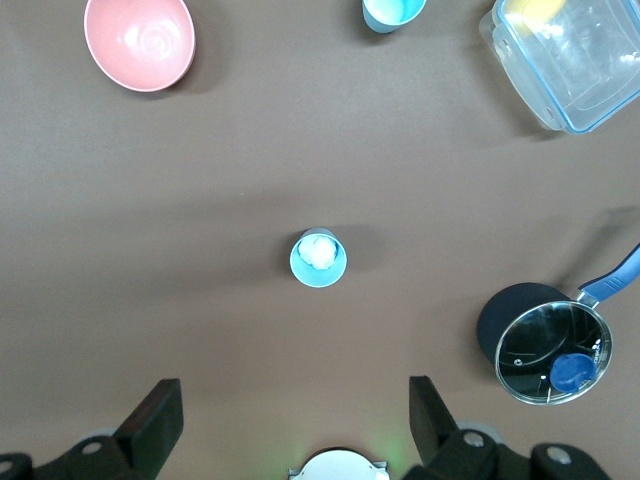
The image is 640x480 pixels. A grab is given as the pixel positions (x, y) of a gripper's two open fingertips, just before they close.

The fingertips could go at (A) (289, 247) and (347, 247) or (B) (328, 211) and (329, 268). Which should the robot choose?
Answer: A

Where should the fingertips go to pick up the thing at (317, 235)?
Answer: [[288, 251], [347, 254]]

